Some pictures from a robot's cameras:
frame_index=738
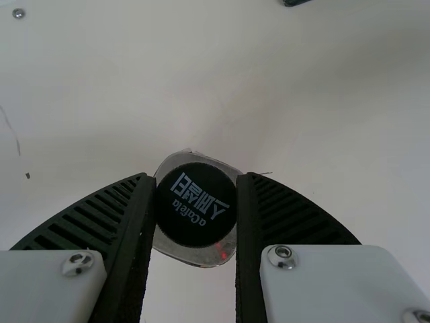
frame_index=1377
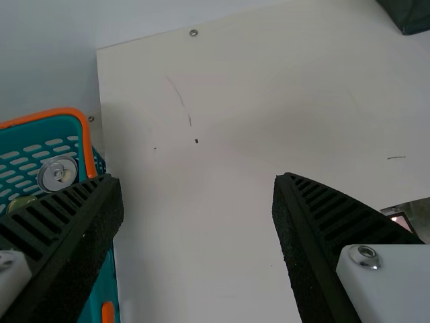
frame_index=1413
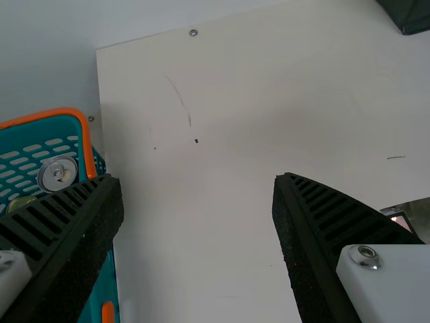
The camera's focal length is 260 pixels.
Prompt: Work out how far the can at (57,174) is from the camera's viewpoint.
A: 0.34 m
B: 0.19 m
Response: A

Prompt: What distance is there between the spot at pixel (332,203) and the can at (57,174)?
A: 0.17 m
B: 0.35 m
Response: B

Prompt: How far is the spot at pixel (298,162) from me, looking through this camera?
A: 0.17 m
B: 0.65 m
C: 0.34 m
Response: C

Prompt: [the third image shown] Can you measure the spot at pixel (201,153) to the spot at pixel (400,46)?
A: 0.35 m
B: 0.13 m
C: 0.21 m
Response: A

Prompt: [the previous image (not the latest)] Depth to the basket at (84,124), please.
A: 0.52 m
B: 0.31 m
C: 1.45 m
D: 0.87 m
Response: B

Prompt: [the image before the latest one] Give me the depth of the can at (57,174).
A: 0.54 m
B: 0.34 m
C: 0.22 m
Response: B

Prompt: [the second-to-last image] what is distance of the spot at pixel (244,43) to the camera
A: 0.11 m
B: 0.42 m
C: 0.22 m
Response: B

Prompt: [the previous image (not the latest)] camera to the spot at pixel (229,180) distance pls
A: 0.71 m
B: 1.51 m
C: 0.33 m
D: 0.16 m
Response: C

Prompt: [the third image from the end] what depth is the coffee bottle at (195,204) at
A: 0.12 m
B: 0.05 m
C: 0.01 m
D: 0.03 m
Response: A

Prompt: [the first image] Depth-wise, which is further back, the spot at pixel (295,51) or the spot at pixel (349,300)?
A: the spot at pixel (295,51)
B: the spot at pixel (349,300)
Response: A

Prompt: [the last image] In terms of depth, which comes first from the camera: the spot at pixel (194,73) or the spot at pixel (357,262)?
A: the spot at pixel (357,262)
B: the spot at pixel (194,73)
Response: A

